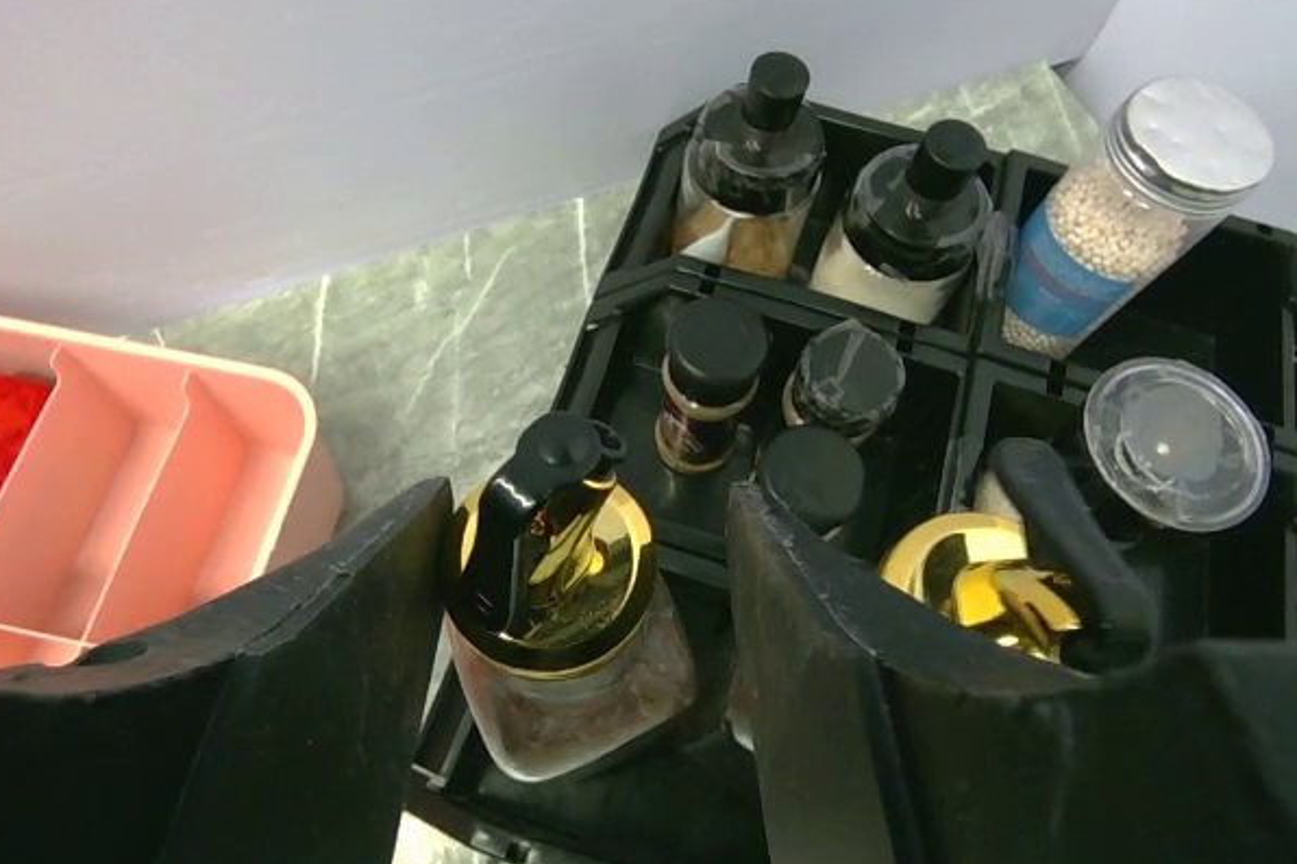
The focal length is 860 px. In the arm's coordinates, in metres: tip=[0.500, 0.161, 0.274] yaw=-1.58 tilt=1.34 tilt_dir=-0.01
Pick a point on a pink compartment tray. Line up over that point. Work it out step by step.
Pink compartment tray: pixel (173, 477)
Where the gripper would land: (586, 504)
Offset right in the image ≈ -0.185 m
Offset up in the image ≈ 0.079 m
Image right, in the arm's axes = (cos(yaw), sin(yaw)) = (cos(-1.58), sin(-1.58)) = (-0.009, -1.000)
Image up, in the arm's axes = (-sin(yaw), cos(yaw)) = (1.000, -0.009)
Move = offset right × image right + offset up × image up = -0.185 × (-0.009, -1.000) + 0.079 × (1.000, -0.009) = (0.081, 0.184) m
Target = tip + move = (0.500, 0.161) + (0.081, 0.184) = (0.581, 0.345) m
Length of the move = √(0.081² + 0.184²) = 0.201 m
Lined up before the move (within 0.02 m)? 0.201 ≥ 0.02, so no
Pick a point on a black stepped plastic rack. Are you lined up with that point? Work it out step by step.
Black stepped plastic rack: pixel (660, 832)
Where the gripper would land: (586, 504)
Offset right in the image ≈ 0.019 m
Offset up in the image ≈ -0.052 m
Image right, in the arm's axes = (cos(yaw), sin(yaw)) = (cos(-1.58), sin(-1.58)) = (-0.009, -1.000)
Image up, in the arm's axes = (-sin(yaw), cos(yaw)) = (1.000, -0.009)
Move = offset right × image right + offset up × image up = 0.019 × (-0.009, -1.000) + (-0.052) × (1.000, -0.009) = (-0.052, -0.019) m
Target = tip + move = (0.500, 0.161) + (-0.052, -0.019) = (0.448, 0.142) m
Length of the move = √((-0.052)² + (-0.019)²) = 0.055 m
Lined up (within 0.02 m)? 0.055 ≥ 0.02, so no
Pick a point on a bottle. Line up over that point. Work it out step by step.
Bottle: pixel (908, 229)
Where the gripper would land: (586, 504)
Offset right in the image ≈ 0.122 m
Offset up in the image ≈ 0.173 m
Image right, in the arm's axes = (cos(yaw), sin(yaw)) = (cos(-1.58), sin(-1.58)) = (-0.009, -1.000)
Image up, in the arm's axes = (-sin(yaw), cos(yaw)) = (1.000, -0.009)
Move = offset right × image right + offset up × image up = 0.122 × (-0.009, -1.000) + 0.173 × (1.000, -0.009) = (0.172, -0.124) m
Target = tip + move = (0.500, 0.161) + (0.172, -0.124) = (0.672, 0.037) m
Length of the move = √(0.172² + (-0.124)²) = 0.212 m
Lined up before the move (within 0.02 m)? 0.212 ≥ 0.02, so no
